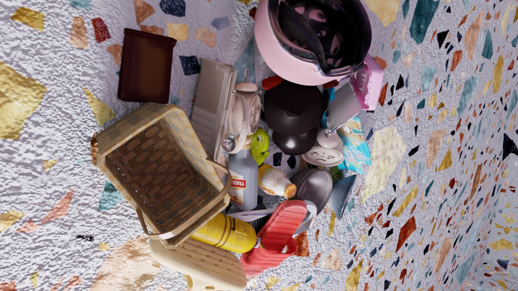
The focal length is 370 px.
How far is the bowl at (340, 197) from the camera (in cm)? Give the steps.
Edges: (354, 174), (338, 219)
Actual size across the line of sight ≈ 13.4 cm
Size in pixels = √((354 - 338)² + (219 - 174)²) = 48 px
Distance = focal length × actual size / size in pixels = 370 × 13.4 / 48 = 103.3 cm
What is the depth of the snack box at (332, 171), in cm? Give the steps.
Edges: (308, 163), (337, 180)
Actual size across the line of sight ≈ 9.7 cm
Size in pixels = √((337 - 308)² + (180 - 163)²) = 34 px
Distance = focal length × actual size / size in pixels = 370 × 9.7 / 34 = 105.6 cm
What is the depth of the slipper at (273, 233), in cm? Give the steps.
Edges: (303, 201), (248, 277)
Actual size across the line of sight ≈ 21.9 cm
Size in pixels = √((303 - 248)² + (277 - 201)²) = 94 px
Distance = focal length × actual size / size in pixels = 370 × 21.9 / 94 = 86.2 cm
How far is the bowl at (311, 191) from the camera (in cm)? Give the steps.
Edges: (316, 167), (316, 214)
Actual size across the line of sight ≈ 12.5 cm
Size in pixels = 214 - 167 = 47 px
Distance = focal length × actual size / size in pixels = 370 × 12.5 / 47 = 98.4 cm
